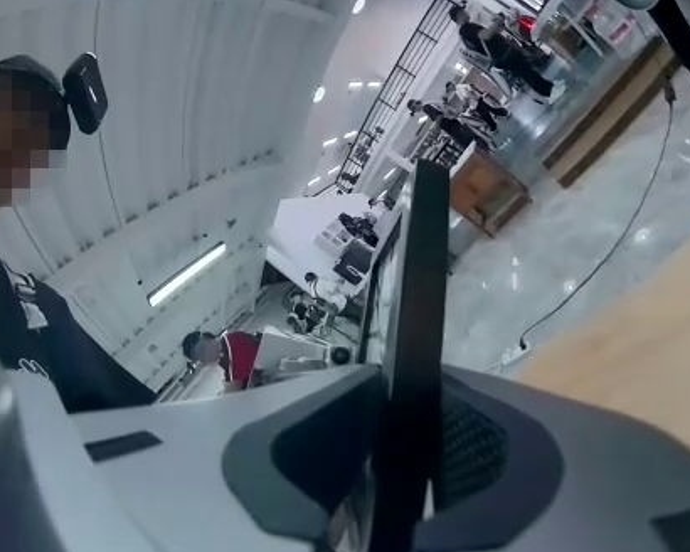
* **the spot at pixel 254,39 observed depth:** 155.9 cm.
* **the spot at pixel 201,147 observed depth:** 205.2 cm.
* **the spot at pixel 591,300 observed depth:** 80.2 cm.
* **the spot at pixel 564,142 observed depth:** 134.3 cm.
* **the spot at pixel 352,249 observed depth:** 403.3 cm.
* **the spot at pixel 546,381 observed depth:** 42.5 cm.
